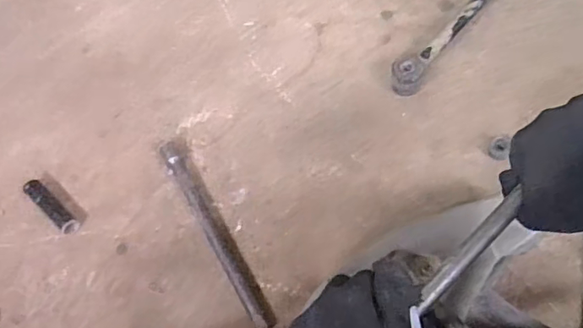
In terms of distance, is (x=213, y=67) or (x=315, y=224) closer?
(x=315, y=224)

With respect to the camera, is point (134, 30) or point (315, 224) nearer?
point (315, 224)

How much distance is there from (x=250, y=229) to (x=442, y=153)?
0.780 feet

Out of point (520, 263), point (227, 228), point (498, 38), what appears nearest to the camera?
point (520, 263)

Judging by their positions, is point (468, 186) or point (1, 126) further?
point (1, 126)

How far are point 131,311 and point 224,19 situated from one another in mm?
395

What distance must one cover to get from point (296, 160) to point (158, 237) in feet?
0.573

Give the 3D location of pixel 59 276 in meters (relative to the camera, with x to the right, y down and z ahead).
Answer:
(-0.240, 0.120, 0.611)

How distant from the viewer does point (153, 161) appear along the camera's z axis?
2.170 ft

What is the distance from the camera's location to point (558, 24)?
2.291ft

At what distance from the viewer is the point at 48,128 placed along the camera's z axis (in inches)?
27.69

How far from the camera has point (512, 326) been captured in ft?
1.577

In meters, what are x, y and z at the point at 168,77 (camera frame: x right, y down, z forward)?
(-0.150, -0.108, 0.722)

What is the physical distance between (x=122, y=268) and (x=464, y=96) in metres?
0.440

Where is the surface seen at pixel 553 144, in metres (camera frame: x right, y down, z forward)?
(0.195, -0.015, 0.388)

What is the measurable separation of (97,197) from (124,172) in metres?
0.040

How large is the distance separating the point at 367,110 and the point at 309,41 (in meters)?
0.129

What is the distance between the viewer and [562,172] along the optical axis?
1.231 feet

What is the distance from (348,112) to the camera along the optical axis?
67.0 centimetres

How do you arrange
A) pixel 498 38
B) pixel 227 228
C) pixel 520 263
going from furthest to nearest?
pixel 498 38 > pixel 227 228 > pixel 520 263

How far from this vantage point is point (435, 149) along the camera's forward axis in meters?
0.635

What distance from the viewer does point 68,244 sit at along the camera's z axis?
62.4cm

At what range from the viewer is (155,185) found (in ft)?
2.125
